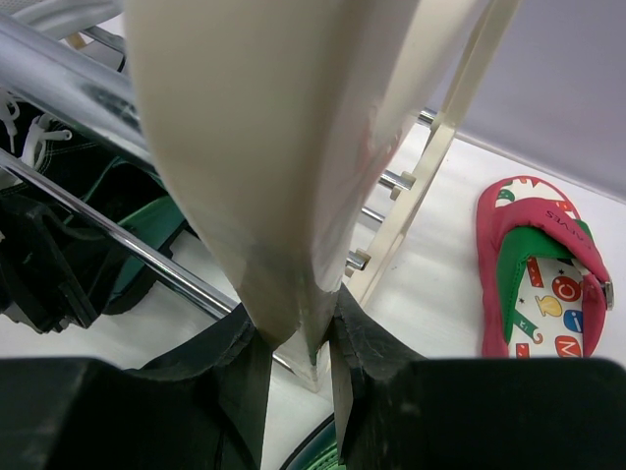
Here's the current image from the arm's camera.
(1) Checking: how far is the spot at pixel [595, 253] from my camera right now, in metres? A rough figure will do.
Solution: 0.33 m from the camera.
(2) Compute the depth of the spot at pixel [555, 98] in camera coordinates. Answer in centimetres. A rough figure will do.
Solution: Around 40 cm.
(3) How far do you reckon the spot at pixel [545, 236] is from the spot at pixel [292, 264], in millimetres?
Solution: Best guess: 336 mm.
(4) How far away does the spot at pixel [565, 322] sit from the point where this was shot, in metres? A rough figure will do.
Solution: The depth is 0.35 m.
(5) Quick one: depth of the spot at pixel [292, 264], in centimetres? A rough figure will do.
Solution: The camera is 7 cm from the spot at pixel [292, 264].
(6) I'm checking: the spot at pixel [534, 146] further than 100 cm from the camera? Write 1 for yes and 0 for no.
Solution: 0
